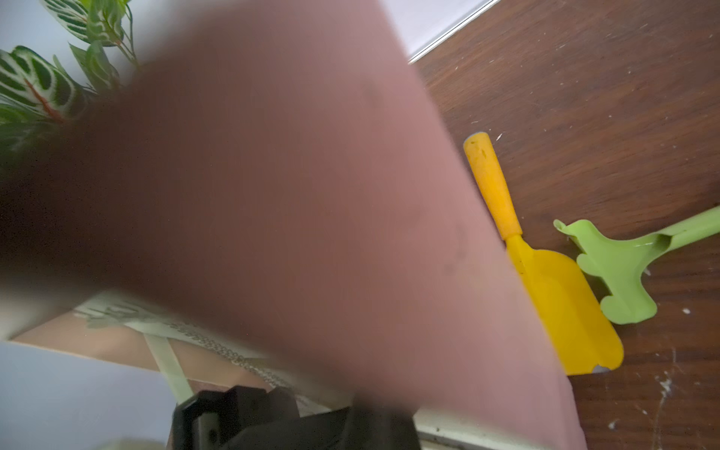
Q: depth from camera for the point at (470,49)
Use mm.
A: 345mm
Q: depth from camera for the point at (521,245)
Use mm.
A: 213mm
Q: depth from camera for the point at (578,35)
Use mm.
A: 262mm
